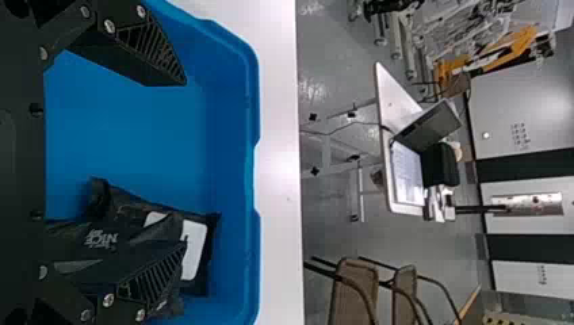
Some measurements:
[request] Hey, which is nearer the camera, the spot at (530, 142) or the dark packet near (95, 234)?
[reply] The dark packet near (95, 234).
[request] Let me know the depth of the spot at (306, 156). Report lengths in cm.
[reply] 201 cm.
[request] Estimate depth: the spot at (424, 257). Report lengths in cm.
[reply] 372 cm.
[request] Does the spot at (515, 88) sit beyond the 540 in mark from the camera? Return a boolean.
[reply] False
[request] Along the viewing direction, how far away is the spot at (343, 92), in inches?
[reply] 100 in.
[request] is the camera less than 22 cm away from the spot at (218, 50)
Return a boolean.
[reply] False
